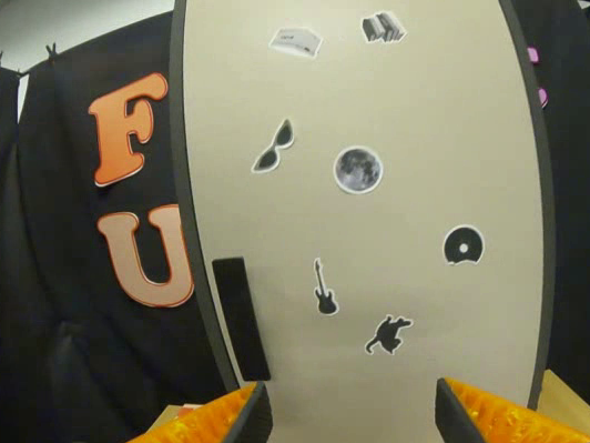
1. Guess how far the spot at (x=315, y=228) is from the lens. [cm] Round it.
32 cm
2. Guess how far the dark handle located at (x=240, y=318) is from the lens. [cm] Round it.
33 cm
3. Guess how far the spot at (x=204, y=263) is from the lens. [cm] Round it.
33 cm
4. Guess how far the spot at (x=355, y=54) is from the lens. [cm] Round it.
30 cm
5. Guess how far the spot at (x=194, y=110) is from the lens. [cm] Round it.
32 cm
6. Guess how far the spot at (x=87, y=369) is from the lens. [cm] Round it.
87 cm
